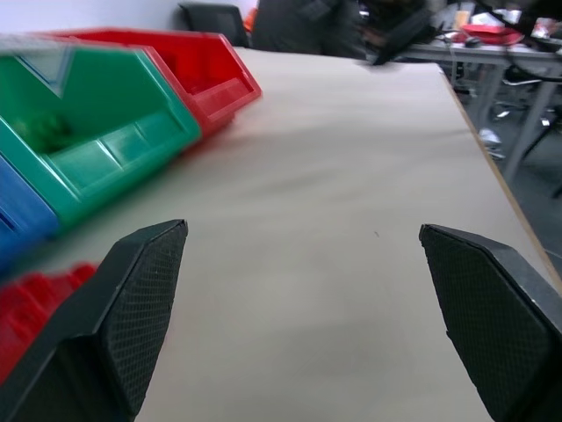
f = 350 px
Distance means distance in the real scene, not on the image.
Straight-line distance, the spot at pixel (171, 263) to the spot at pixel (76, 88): 22.9 centimetres.
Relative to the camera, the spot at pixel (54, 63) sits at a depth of 24.7 centimetres.
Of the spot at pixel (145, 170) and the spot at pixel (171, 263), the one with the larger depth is the spot at pixel (145, 170).
